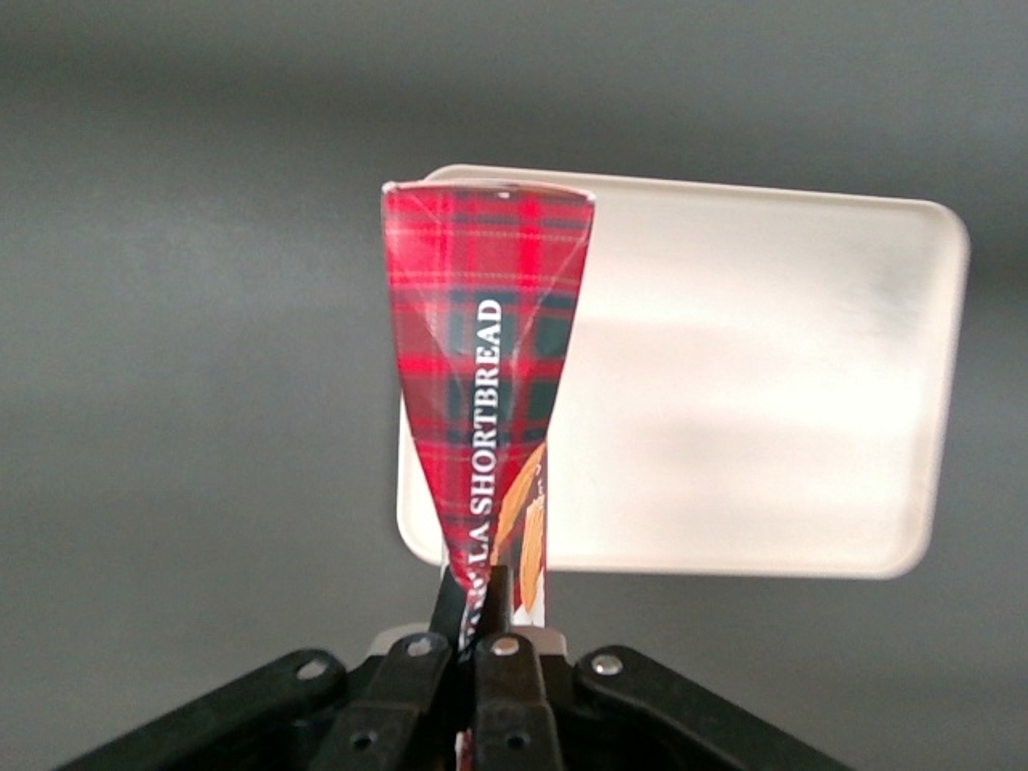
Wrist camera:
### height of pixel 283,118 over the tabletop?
Approx. 0.0 centimeters.

